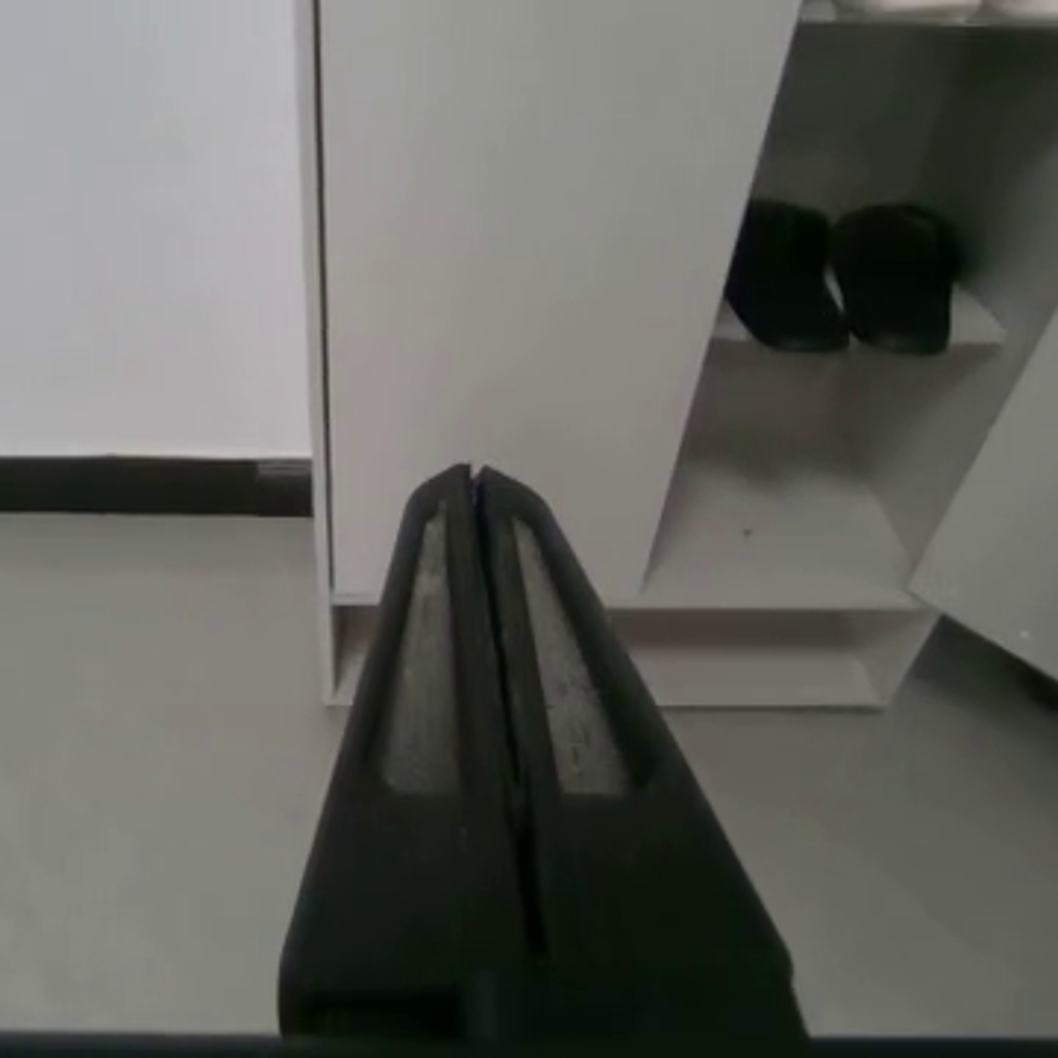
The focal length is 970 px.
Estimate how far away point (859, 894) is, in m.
0.758
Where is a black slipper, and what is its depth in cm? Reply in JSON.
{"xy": [891, 239], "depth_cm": 74.1}
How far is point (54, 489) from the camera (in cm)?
102.4
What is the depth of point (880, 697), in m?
0.875
